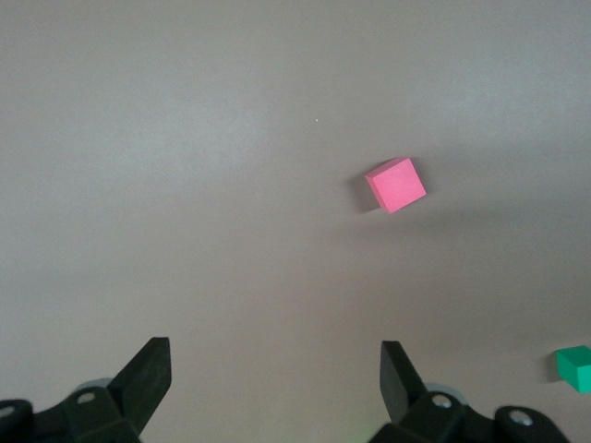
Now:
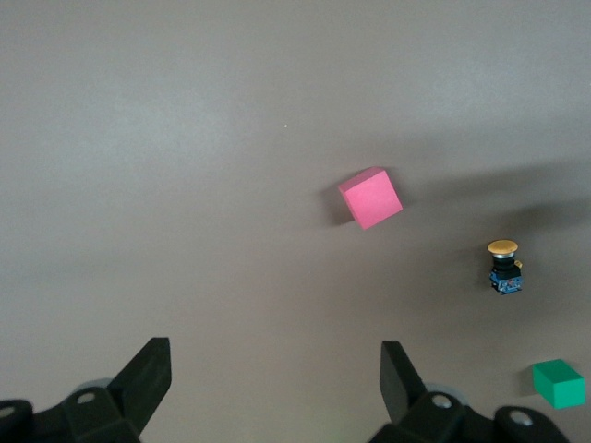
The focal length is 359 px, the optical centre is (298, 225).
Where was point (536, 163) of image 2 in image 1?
[553, 153]
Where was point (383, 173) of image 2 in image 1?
[408, 160]
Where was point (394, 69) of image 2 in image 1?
[417, 67]
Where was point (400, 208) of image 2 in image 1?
[424, 193]
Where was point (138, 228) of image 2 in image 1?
[181, 215]
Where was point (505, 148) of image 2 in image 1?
[523, 138]
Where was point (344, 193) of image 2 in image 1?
[371, 180]
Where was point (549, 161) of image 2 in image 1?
[567, 151]
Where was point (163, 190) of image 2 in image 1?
[205, 180]
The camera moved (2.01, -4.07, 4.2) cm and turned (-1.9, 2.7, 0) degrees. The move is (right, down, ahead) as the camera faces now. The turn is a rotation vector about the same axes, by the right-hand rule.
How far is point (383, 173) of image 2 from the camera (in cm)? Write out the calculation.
In image 1: (408, 160)
Lens distortion: small
With the camera's turn undone = (408, 160) rotated by (1.9, -2.7, 0) degrees = (390, 149)
Parallax in y = 149 − 173 = -24 px
Pixels from centre = 149 − 225 = -76 px
Depth = (focal length × move down − pixels from centre × move ahead) ÷ parallax = (359 × (-4.07) − (-76) × 4.2) ÷ (-24) = (-1461.13 − (-319.2)) ÷ (-24) = -1141.93 ÷ (-24) = 47.6 cm
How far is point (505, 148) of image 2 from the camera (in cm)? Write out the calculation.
In image 1: (523, 138)
Lens distortion: small
With the camera's turn undone = (523, 138) rotated by (1.9, -2.7, 0) degrees = (502, 128)
Parallax in y = 128 − 148 = -20 px
Pixels from centre = 128 − 225 = -97 px
Depth = (focal length × move down − pixels from centre × move ahead) ÷ parallax = (359 × (-4.07) − (-97) × 4.2) ÷ (-20) = (-1461.13 − (-407.4)) ÷ (-20) = -1053.73 ÷ (-20) = 52.7 cm
